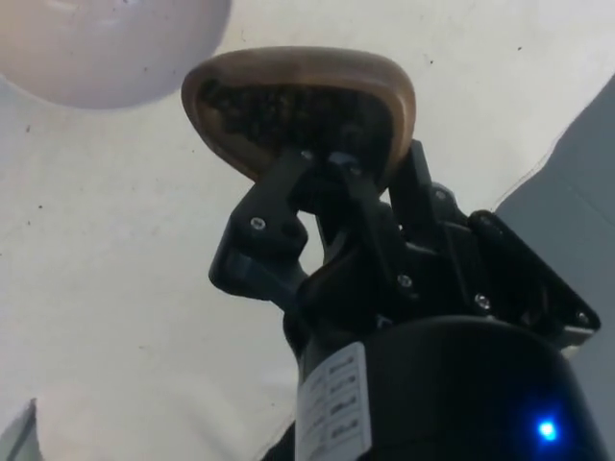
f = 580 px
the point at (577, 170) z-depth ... 48in
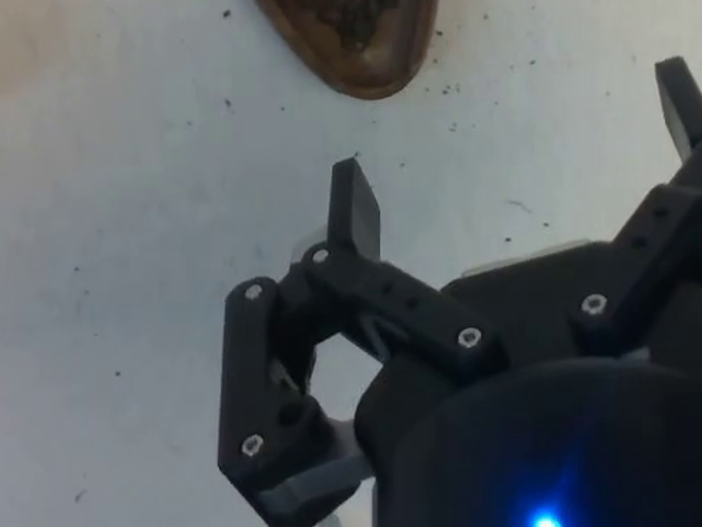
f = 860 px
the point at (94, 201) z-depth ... 16in
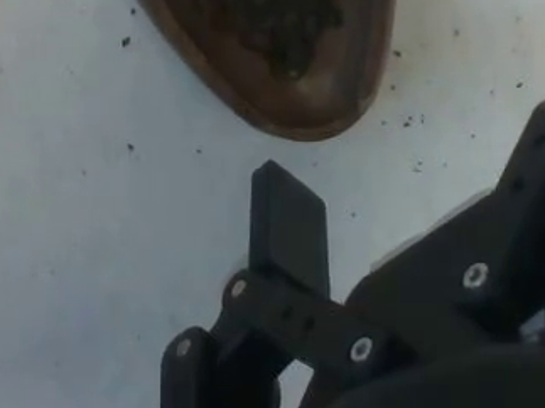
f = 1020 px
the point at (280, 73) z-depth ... 13in
